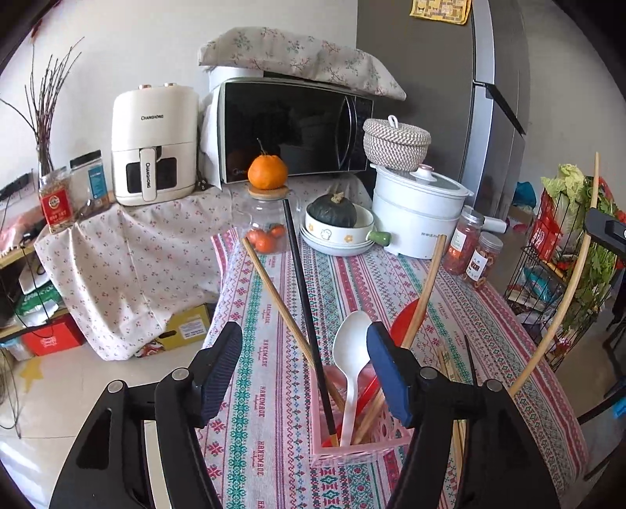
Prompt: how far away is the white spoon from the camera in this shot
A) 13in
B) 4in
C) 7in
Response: C

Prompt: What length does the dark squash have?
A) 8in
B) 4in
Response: B

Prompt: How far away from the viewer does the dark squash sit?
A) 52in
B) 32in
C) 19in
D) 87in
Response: C

